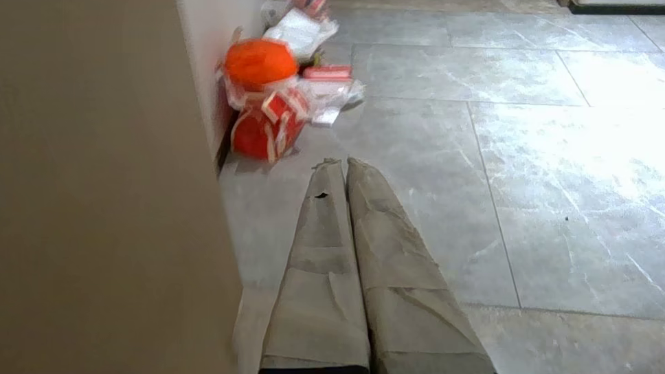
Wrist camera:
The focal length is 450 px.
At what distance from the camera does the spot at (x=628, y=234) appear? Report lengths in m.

1.13

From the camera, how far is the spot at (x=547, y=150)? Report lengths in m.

1.37

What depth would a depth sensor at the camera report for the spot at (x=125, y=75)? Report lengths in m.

0.37

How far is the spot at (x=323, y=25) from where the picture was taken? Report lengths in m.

1.69

